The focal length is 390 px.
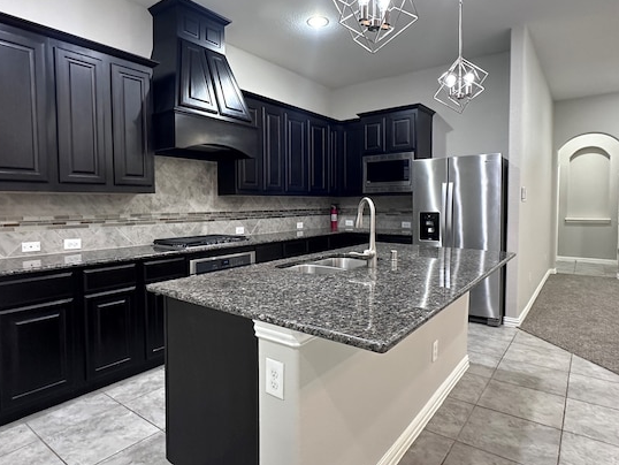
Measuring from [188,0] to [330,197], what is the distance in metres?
3.19

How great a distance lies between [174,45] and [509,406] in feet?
11.9

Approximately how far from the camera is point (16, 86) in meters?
2.36

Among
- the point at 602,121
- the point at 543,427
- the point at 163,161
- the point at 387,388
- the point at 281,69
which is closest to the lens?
the point at 387,388

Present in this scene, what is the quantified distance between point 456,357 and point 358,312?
1.94 meters

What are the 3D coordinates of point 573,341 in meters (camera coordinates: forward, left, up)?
(3.68, -2.40, -0.99)

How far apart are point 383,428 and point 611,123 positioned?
22.4 ft

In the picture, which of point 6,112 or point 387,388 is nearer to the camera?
point 387,388

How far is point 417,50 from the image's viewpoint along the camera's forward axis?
4374mm

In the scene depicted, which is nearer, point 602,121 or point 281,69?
point 281,69

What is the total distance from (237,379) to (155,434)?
1.06 meters

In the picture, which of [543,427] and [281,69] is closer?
[543,427]

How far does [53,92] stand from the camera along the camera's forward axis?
2.52 m

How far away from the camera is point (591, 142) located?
7.91 m

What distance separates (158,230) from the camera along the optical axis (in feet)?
11.6

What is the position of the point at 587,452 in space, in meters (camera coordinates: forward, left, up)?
(2.07, -1.41, -1.12)

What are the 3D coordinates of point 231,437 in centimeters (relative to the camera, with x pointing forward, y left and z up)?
(148, 29, -77)

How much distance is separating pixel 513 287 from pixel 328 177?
2.55 meters

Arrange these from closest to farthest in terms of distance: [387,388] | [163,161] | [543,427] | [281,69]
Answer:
[387,388] → [543,427] → [163,161] → [281,69]

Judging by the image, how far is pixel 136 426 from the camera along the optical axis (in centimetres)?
222

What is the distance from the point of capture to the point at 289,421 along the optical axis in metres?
1.30

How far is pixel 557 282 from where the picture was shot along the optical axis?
6.28 m

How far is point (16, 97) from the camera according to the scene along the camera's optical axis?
7.74 feet
